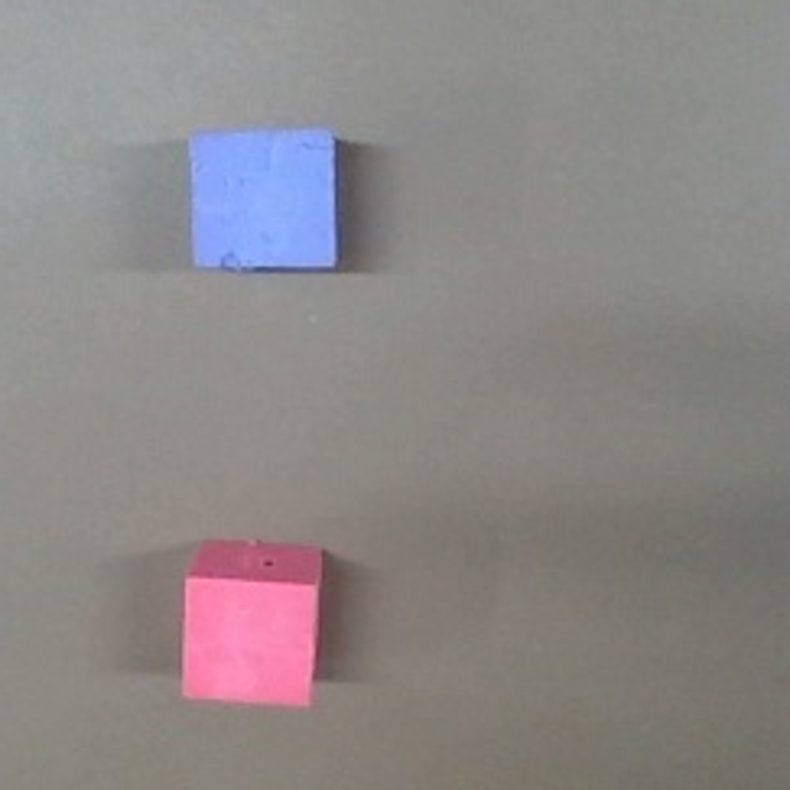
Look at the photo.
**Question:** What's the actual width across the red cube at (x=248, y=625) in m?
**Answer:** 0.063

